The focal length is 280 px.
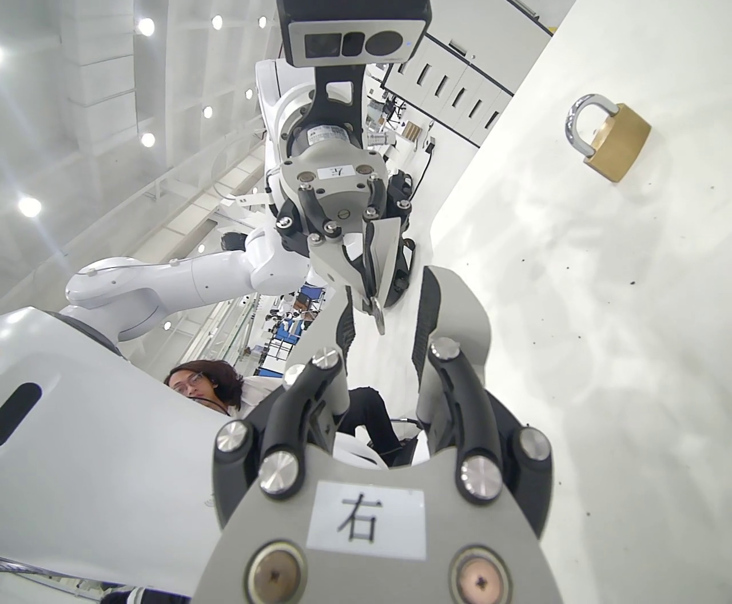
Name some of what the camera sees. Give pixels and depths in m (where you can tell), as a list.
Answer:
- lock (609, 141): 0.183 m
- key (377, 318)

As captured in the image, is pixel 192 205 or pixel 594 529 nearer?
pixel 594 529

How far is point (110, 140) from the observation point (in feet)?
9.000

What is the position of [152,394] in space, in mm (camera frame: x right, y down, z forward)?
(-295, 143, 345)

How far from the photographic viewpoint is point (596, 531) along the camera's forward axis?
0.430ft

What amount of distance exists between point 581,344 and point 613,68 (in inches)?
10.10

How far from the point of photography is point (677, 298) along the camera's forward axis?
0.137 m

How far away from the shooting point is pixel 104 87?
2.390 m

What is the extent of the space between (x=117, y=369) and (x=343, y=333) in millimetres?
406

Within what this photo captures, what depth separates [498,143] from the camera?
1.311 ft

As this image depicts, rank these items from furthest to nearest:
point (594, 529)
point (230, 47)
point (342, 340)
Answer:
point (230, 47) → point (594, 529) → point (342, 340)

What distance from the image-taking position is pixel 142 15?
2.338 meters

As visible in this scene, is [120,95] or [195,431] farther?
[120,95]

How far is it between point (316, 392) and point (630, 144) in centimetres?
25.9

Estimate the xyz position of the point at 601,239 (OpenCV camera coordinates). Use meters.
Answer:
(0.166, -0.035, 0.194)

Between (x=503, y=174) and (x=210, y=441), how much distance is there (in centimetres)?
52.1

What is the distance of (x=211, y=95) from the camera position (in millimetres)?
3872

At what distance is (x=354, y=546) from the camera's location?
47mm
